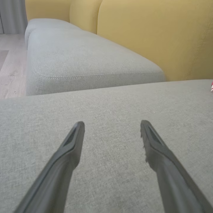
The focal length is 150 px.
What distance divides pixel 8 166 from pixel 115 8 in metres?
1.246

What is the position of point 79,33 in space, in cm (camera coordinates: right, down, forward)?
(-19.4, -53.2, 107.7)

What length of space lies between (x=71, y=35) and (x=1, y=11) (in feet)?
9.204

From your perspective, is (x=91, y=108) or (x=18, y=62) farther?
(x=18, y=62)

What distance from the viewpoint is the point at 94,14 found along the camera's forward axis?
143.0cm

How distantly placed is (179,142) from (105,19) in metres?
1.330

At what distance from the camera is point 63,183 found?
6.6 centimetres

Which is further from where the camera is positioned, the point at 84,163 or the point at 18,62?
the point at 18,62

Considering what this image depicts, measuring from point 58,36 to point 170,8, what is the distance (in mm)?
621

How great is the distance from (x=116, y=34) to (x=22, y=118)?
1074mm

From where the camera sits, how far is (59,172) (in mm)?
65

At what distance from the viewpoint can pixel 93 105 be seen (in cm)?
24.6

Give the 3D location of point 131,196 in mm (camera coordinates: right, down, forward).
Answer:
(21, 77, 119)

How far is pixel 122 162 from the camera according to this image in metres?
0.147

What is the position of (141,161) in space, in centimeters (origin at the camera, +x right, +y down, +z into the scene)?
(3.7, 5.8, 15.0)

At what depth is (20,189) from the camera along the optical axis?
0.386ft

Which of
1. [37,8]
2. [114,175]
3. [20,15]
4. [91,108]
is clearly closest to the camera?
[114,175]

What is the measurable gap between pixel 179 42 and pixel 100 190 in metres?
0.688

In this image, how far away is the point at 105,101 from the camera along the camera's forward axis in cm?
26.3

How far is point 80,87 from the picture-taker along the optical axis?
0.491 meters

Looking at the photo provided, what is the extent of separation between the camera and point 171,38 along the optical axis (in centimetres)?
65.2

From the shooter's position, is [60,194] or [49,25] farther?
[49,25]

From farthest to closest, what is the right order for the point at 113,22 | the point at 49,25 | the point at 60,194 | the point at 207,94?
1. the point at 49,25
2. the point at 113,22
3. the point at 207,94
4. the point at 60,194
